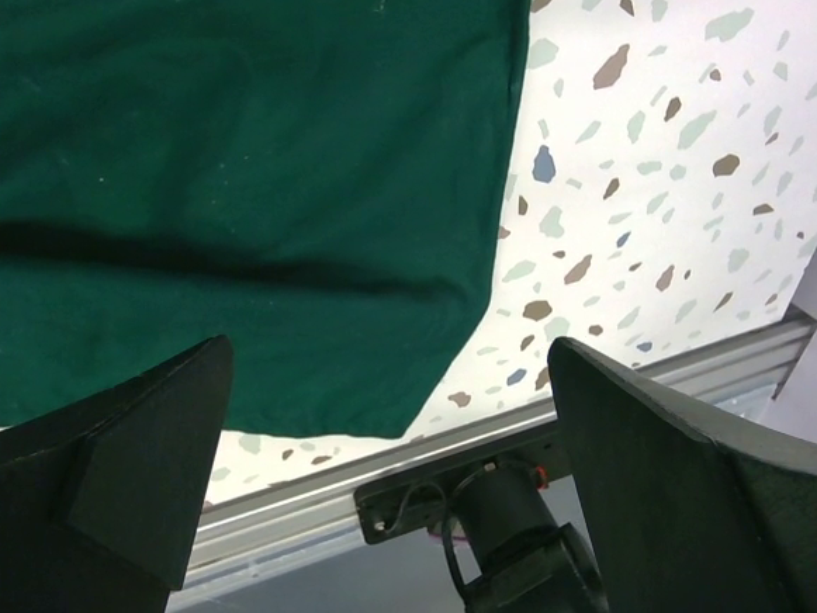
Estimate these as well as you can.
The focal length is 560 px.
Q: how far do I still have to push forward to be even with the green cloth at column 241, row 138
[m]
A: 0.105 m from the fingertips.
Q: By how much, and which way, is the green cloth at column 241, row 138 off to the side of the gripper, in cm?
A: Approximately 6.1 cm left.
